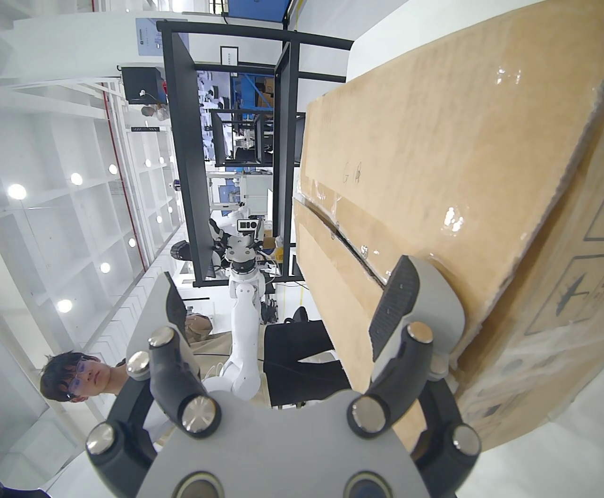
Query: Does the spot at [301, 470] lie farther from the camera than the spot at [381, 54]?
Result: no
Query: How far do you reckon the spot at [140, 82] is from the spot at [161, 87] in cm? Digits only.
Result: 26.0
Query: Find how much deeper the spot at [161, 87] is than the spot at [449, 336] in this image. Use cm. Digits only.
Result: 292.5
Query: Determine whether the spot at [140, 82] or the spot at [187, 181] is closer to the camera.
Result: spot at [187, 181]
Query: So how far away from us is the spot at [383, 53] in this picture in cm? Digits only.
Result: 38.5
